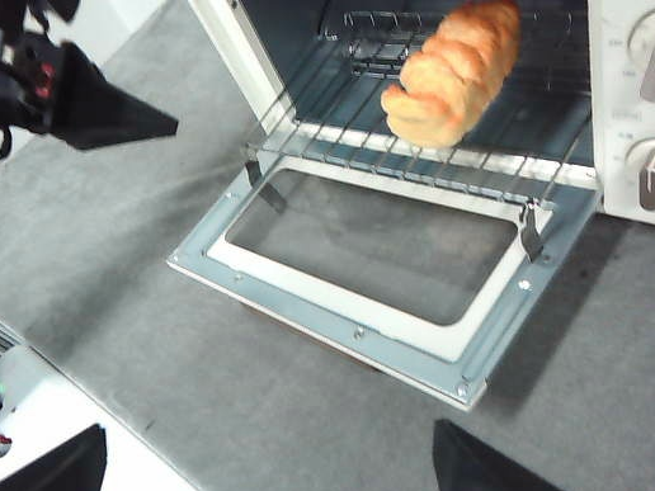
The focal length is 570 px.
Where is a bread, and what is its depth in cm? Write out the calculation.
Location: (455, 76)
Endpoints: (422, 44), (494, 96)
Span in pixels = √((494 − 422)² + (96 − 44)²) = 89 px
Physical span ≈ 5.7 cm
Depth = focal length × physical span / span in pixels = 570 × 5.7 / 89 = 36.5 cm
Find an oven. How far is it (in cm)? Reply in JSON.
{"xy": [406, 254], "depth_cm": 44.4}
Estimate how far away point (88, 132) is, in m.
0.41
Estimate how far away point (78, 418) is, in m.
0.50
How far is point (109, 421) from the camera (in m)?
0.48
